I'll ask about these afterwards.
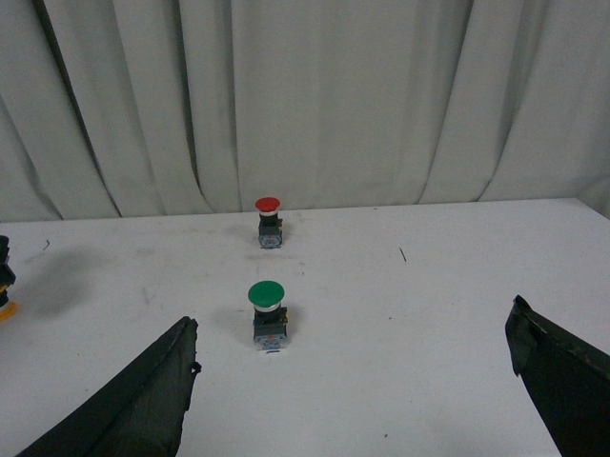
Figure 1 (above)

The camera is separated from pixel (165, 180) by twenty-six inches.
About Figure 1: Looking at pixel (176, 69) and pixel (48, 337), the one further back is pixel (176, 69).
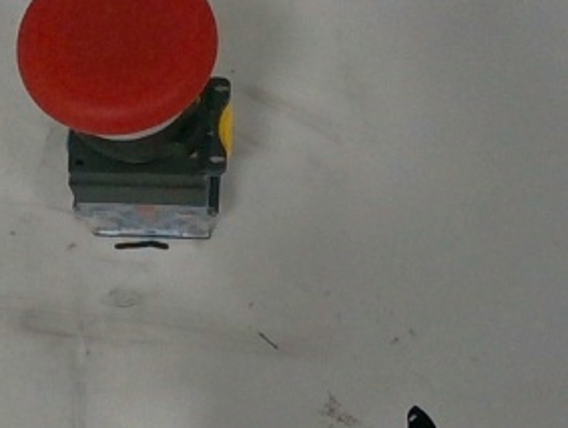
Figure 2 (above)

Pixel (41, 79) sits six inches from the camera.
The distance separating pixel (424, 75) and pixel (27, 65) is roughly five inches.
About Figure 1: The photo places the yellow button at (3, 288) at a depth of eighteen inches.
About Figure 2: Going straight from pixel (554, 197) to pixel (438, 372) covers two inches.
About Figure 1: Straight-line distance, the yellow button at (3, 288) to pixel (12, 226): twelve inches.
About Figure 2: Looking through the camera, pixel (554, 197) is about nine inches away.
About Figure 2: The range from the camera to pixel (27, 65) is six inches.
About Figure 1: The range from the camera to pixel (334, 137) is twenty-five inches.
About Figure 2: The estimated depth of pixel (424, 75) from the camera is nine inches.
